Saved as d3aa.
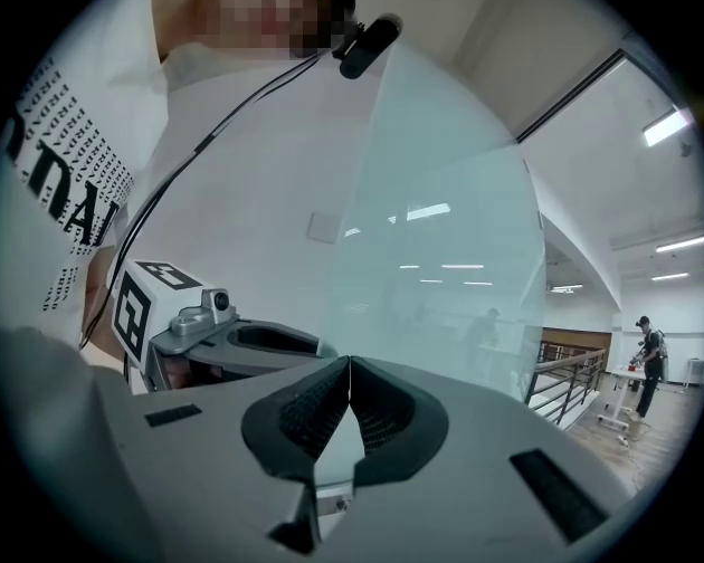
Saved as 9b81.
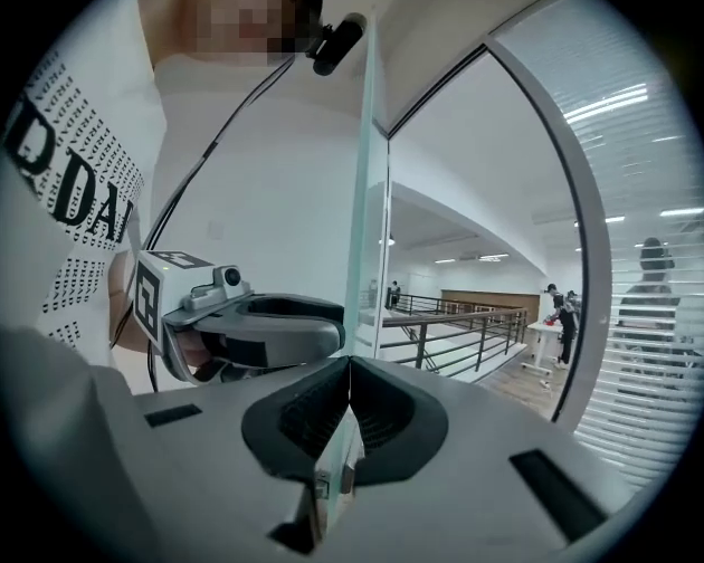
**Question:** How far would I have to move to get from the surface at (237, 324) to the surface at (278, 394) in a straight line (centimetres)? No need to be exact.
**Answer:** 6cm

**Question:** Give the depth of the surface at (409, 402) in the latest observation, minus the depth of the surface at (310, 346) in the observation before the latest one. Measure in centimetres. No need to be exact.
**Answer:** -8cm

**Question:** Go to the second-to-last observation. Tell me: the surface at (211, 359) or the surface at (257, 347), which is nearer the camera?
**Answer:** the surface at (211, 359)

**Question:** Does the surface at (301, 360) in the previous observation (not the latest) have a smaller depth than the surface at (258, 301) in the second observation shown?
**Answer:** yes

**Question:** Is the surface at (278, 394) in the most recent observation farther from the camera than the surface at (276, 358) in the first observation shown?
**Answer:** no

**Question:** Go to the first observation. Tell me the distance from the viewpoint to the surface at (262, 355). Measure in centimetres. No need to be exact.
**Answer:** 10cm

